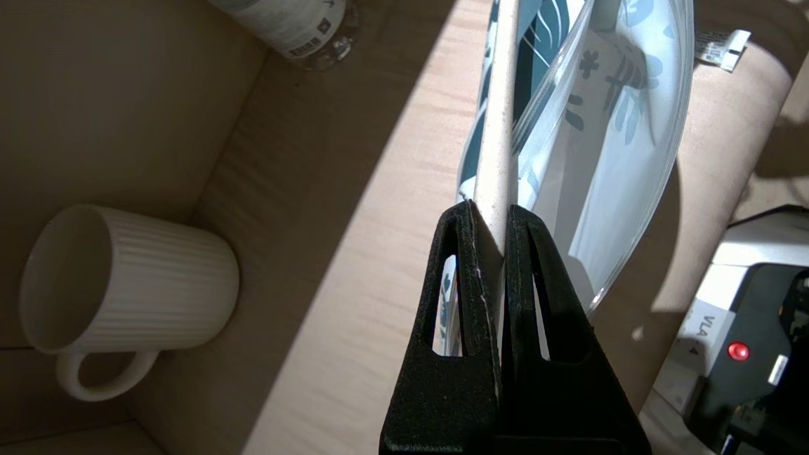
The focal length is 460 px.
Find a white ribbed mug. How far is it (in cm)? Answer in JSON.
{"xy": [126, 291], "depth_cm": 26.1}
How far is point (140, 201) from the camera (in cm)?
34.0
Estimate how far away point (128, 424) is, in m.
0.341
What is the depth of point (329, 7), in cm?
30.9
